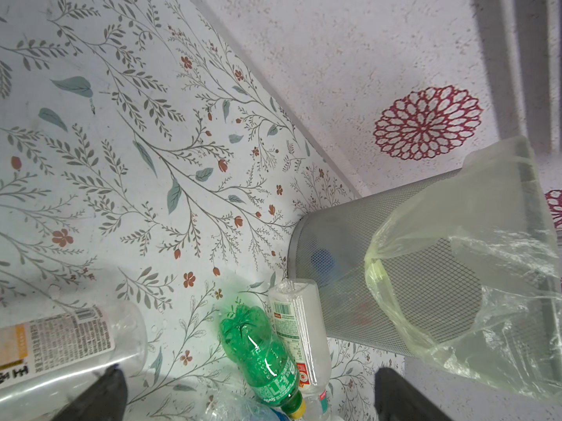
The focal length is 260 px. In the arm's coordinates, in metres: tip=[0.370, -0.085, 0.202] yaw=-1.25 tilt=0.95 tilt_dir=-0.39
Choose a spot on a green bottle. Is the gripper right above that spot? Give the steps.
Green bottle: at (251, 343)
Where the gripper would land: (120, 335)
Offset right in the picture ≈ 0.137 m
Offset up in the picture ≈ -0.023 m
Picture right, in the arm's axes = (cos(yaw), sin(yaw)) = (cos(-1.25), sin(-1.25)) = (0.315, -0.949)
Picture up, in the arm's axes = (-sin(yaw), cos(yaw)) = (0.949, 0.315)
Move = offset right * picture right + offset up * picture up = 0.137 * (0.315, -0.949) + (-0.023) * (0.949, 0.315) = (0.021, -0.137) m
Goal = tip + move = (0.370, -0.085) + (0.021, -0.137) = (0.391, -0.222) m
Distance to move = sqrt(0.021^2 + (-0.137)^2) = 0.139 m
Lined up (within 0.02 m)? 0.139 >= 0.02, so no
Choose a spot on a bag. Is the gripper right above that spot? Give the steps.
Bag: at (483, 209)
Where the gripper would land: (120, 335)
Offset right in the picture ≈ 0.229 m
Offset up in the picture ≈ 0.095 m
Picture right, in the arm's axes = (cos(yaw), sin(yaw)) = (cos(-1.25), sin(-1.25)) = (0.315, -0.949)
Picture up, in the arm's axes = (-sin(yaw), cos(yaw)) = (0.949, 0.315)
Move = offset right * picture right + offset up * picture up = 0.229 * (0.315, -0.949) + 0.095 * (0.949, 0.315) = (0.162, -0.187) m
Goal = tip + move = (0.370, -0.085) + (0.162, -0.187) = (0.532, -0.272) m
Distance to move = sqrt(0.162^2 + (-0.187)^2) = 0.247 m
Lined up (within 0.02 m)? 0.247 >= 0.02, so no
